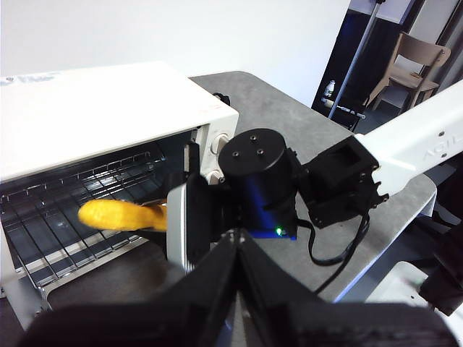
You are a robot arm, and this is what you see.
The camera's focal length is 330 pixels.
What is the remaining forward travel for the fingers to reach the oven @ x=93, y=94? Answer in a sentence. The fingertips would draw even with the oven @ x=93, y=94 after a forward move of 0.37 metres.
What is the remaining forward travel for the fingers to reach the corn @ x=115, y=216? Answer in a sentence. The fingertips would draw even with the corn @ x=115, y=216 after a forward move of 0.16 metres.
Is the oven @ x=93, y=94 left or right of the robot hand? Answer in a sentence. Aligning the TCP with the oven @ x=93, y=94 requires a shift to the left.
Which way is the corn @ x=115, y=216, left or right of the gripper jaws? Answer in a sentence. For alignment with the corn @ x=115, y=216, the direction of travel is left.
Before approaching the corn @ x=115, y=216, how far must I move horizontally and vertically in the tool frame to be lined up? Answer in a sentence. To line the gripper up with the corn @ x=115, y=216 in its own frame, it should move 0.11 metres left and 0.07 metres down.
